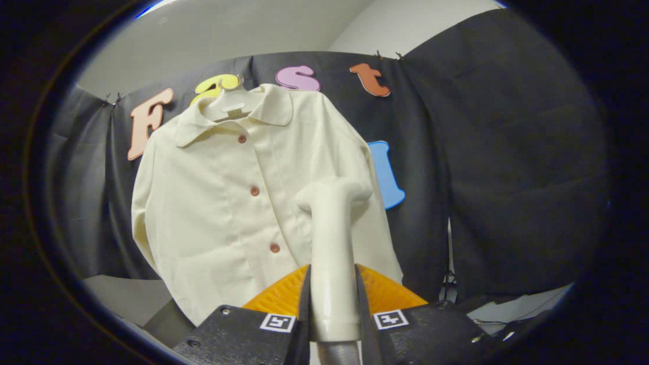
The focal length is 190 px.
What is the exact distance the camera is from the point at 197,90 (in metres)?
0.63

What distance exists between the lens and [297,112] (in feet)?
1.16

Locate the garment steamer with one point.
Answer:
(330, 248)

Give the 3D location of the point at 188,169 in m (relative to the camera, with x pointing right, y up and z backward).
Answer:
(-0.225, 0.026, -0.257)

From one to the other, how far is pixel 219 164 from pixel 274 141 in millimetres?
103

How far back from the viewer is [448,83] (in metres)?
0.74

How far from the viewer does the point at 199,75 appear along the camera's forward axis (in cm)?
64.7

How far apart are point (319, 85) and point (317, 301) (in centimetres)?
93.4

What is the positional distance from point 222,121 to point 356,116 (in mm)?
667

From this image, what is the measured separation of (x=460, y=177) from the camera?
772mm

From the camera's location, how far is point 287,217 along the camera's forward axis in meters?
0.28

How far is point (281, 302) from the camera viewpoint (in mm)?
87

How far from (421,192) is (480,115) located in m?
0.55

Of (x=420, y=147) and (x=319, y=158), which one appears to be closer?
(x=319, y=158)

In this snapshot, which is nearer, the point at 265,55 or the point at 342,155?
the point at 342,155

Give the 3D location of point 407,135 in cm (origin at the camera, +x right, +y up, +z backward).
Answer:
(39.4, 26.3, -83.7)

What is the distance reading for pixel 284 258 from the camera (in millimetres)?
260

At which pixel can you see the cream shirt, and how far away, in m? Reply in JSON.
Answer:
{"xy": [231, 201], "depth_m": 0.265}

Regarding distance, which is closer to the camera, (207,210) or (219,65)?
(207,210)
